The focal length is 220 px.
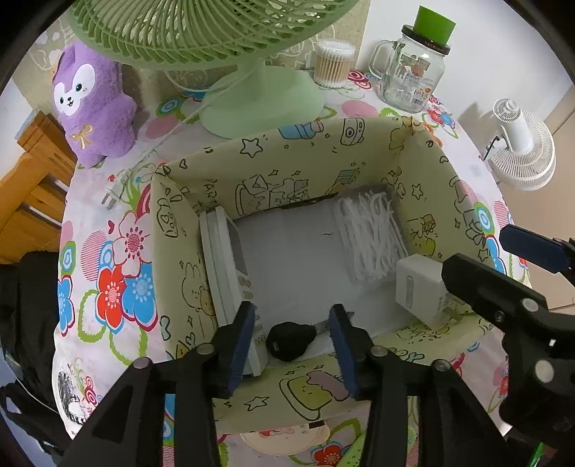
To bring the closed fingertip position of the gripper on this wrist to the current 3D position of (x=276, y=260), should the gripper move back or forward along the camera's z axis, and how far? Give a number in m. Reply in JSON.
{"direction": "forward", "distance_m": 0.056}

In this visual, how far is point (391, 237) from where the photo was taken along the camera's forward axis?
178 mm

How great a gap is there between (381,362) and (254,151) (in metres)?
0.124

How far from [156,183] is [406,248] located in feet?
0.663

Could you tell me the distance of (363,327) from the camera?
0.566 feet

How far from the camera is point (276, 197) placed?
167 millimetres

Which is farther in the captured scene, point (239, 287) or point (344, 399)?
point (239, 287)

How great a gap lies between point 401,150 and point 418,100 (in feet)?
0.634

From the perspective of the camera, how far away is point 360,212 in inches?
7.11

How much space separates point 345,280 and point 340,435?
15.2 centimetres

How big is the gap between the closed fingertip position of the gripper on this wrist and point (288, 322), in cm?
4.3

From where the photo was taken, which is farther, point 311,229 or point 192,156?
point 311,229

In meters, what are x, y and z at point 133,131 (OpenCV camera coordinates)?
(-0.228, -0.174, 0.226)

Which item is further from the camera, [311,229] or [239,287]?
[311,229]

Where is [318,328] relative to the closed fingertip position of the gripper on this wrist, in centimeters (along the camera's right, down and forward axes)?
(2.4, 2.8, 4.0)

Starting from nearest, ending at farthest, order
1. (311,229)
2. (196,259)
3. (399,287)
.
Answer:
(196,259)
(399,287)
(311,229)

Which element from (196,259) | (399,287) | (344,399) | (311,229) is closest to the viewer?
(344,399)

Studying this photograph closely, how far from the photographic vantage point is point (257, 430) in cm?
7.4

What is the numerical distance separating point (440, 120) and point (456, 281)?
35.3 centimetres

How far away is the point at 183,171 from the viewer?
0.116 m

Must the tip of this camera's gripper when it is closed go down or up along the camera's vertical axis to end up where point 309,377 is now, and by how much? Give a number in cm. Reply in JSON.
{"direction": "down", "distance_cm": 3.8}

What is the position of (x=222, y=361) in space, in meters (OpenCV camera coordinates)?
(-0.025, 0.042, 0.073)

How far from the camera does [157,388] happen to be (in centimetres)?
5.9

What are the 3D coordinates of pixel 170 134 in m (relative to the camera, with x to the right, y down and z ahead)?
(-0.162, -0.160, 0.239)

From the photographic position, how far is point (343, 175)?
0.165 metres

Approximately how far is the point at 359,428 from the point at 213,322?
0.558 feet

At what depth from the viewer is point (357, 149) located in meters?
0.138
